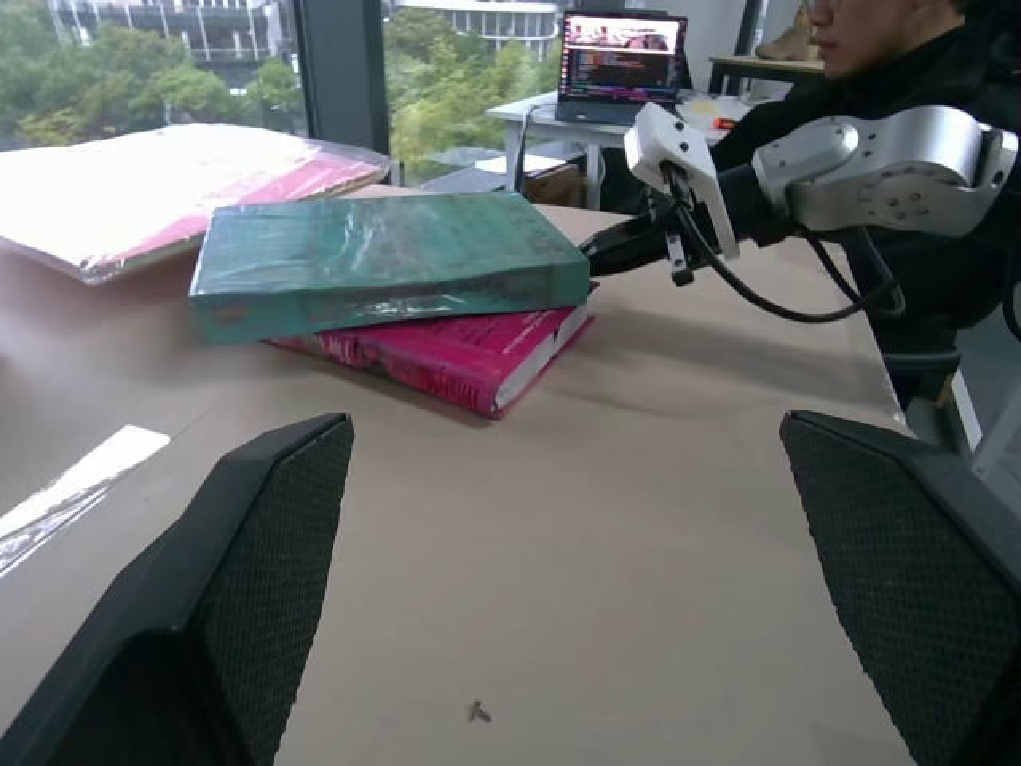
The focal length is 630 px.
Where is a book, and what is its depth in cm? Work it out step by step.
Position in the image: (331, 264)
Edge pixels: (193, 277), (576, 248)
Size in the image = sqrt((576 - 193)^2 + (277 - 248)^2) = 384 px
Real size: about 23.2 cm
Distance = focal length * real size / size in the image = 630 * 23.2 / 384 = 38.1 cm
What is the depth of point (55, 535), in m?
0.262
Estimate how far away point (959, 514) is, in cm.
6.5
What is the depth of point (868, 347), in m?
0.422
